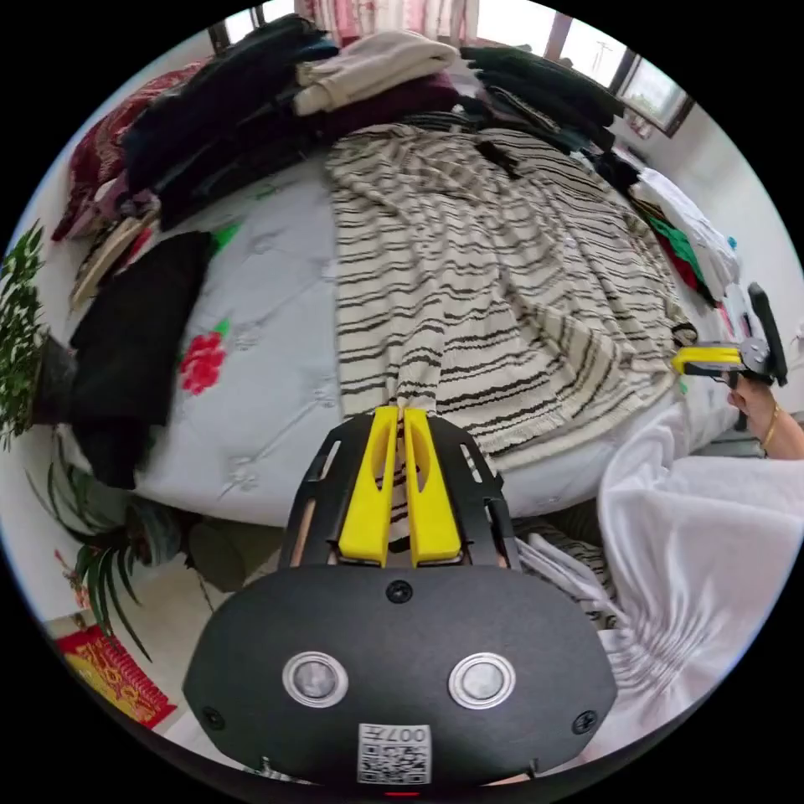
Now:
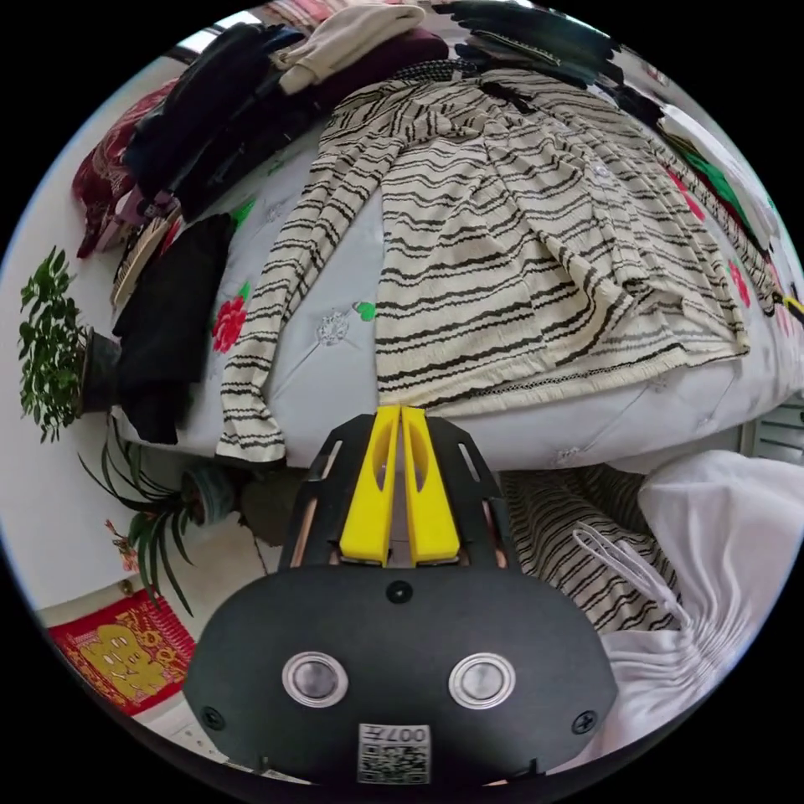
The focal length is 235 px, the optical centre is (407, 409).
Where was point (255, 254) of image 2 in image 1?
[238, 287]
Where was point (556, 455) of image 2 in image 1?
[535, 505]
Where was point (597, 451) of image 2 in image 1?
[569, 499]
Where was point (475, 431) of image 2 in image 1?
hidden
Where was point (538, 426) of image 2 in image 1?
[522, 484]
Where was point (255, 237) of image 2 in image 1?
[238, 267]
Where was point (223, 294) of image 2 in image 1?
[195, 325]
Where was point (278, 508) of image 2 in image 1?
[230, 553]
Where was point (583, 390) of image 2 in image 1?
[559, 452]
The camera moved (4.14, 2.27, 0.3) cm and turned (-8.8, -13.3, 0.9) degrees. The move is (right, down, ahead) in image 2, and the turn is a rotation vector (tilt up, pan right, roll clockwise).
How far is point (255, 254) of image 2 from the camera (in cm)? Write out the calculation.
Same point in image 1: (238, 287)
Lens distortion: too large to triangulate
Depth by eye ≈ 22.3 cm
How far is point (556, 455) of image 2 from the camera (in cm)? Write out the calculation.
Same point in image 1: (535, 505)
Lens distortion: too large to triangulate
Depth by eye ≈ 15.7 cm
